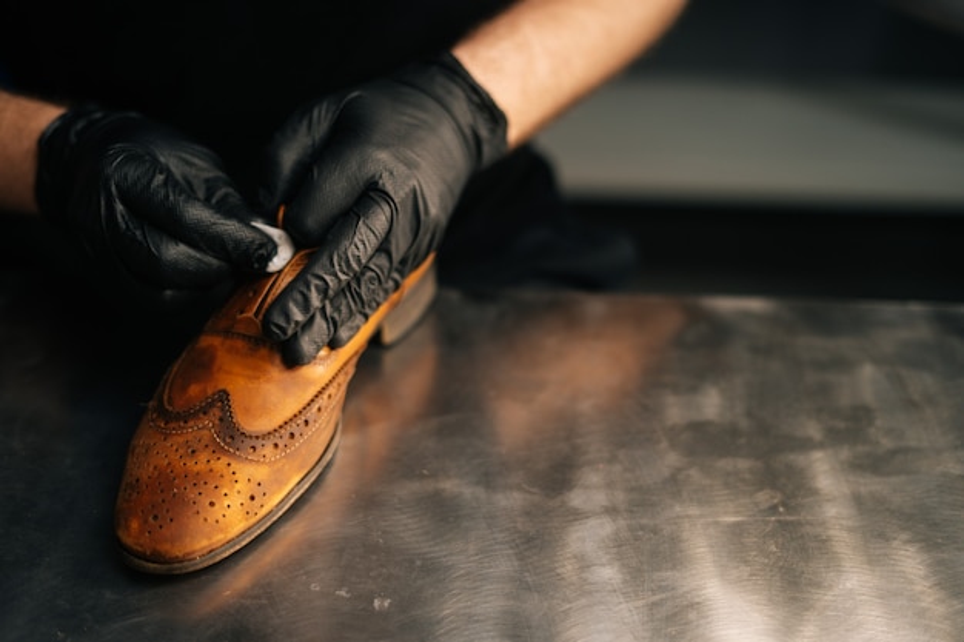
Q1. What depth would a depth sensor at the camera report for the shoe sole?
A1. around 81.0 centimeters

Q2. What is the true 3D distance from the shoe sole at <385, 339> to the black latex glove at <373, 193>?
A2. around 11.1 centimeters

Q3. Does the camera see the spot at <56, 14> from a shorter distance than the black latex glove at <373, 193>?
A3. nope

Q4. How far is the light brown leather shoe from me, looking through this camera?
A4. around 69.1 centimeters

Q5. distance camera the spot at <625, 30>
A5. around 90.1 centimeters

